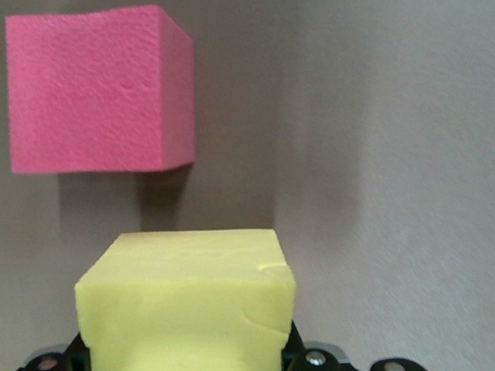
<question>Would someone who claims the red block at (100, 90) lies right of the image centre be mistaken?</question>
<answer>yes</answer>
<question>Moving the center of a region of interest from the yellow block at (187, 325) over to the red block at (100, 90), is the horizontal move to the left or right?</question>
<answer>left</answer>
